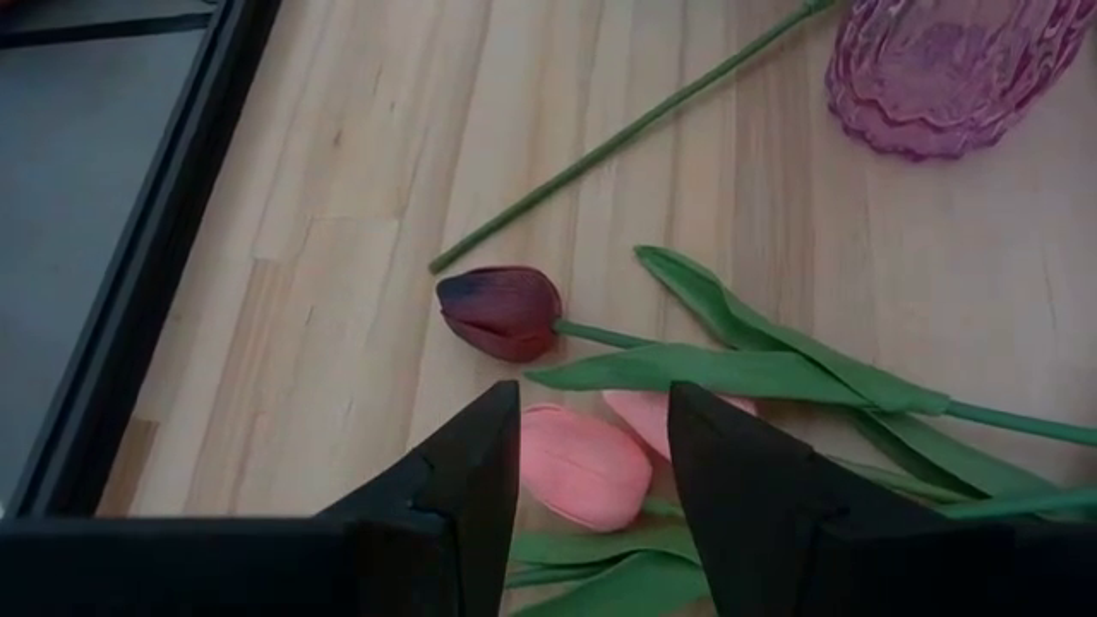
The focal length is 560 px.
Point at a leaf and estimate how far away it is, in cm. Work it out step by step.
Pixel: (737, 324)
Opposite edges: (646, 269), (912, 411)
Size in the image = √((912 − 646)² + (411 − 269)²) = 302 px
Real size ≈ 9.5 cm
Depth = focal length × real size / size in the image = 560 × 9.5 / 302 = 17.6 cm
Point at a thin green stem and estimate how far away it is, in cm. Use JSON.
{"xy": [1007, 506], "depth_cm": 15.1}
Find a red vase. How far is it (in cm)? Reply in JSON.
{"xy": [943, 69], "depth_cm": 17.6}
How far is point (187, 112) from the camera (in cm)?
27.2
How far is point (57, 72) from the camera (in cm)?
179.2
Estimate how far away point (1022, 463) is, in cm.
16.2
